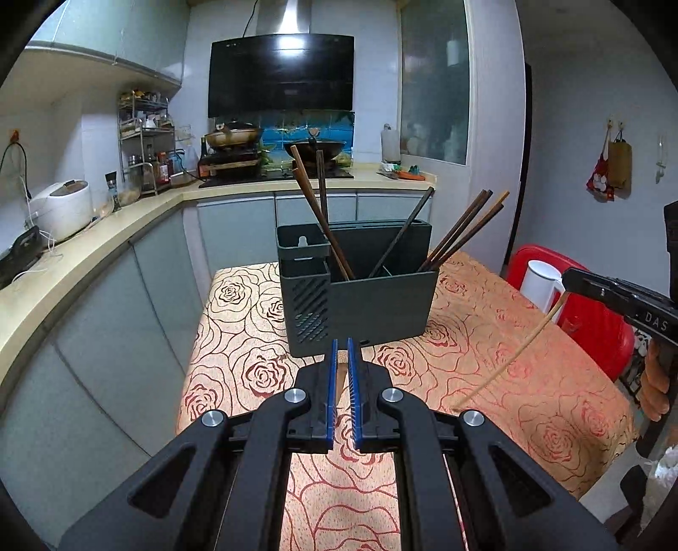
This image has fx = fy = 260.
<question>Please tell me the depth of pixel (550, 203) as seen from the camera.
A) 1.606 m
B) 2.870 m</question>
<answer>A</answer>
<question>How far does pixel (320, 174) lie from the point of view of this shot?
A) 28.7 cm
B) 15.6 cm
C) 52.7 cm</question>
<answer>A</answer>
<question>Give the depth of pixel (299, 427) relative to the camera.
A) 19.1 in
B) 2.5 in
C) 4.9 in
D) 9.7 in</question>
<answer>B</answer>
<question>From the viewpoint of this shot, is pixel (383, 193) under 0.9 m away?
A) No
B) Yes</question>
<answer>A</answer>
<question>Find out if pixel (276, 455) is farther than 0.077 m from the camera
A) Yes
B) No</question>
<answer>B</answer>
